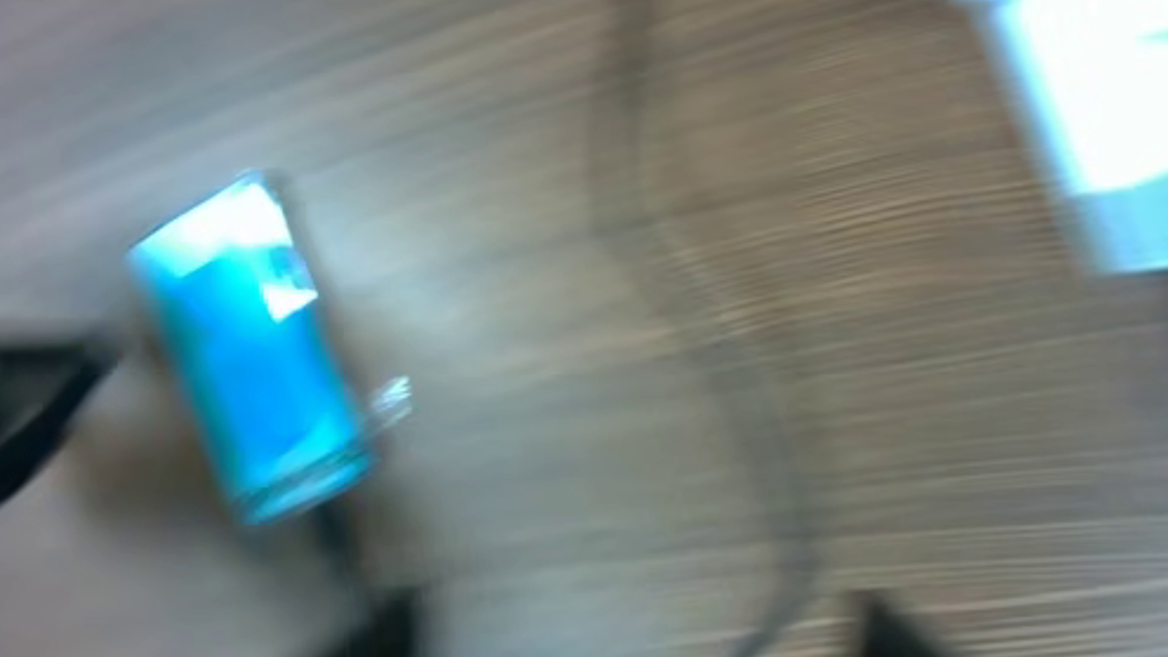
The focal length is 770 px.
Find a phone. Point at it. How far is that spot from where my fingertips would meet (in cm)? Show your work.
Where the fingertips would meet: at (636, 624), depth ≈ 9.5 cm
Phone: at (217, 267), depth ≈ 33.9 cm
Ahead = object depth − fingertip depth = 33.9 − 9.5 = 24.4 cm
Right of the fingertips ≈ -18.7 cm
Down from the fingertips ≈ -6.9 cm
Straight-line distance = √(ahead² + right² + down²) = √(24.4² + (-18.7)² + (-6.9)²) = 31.5 cm
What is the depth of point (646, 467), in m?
0.313
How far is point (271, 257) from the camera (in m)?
0.338
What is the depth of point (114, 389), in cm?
36.5
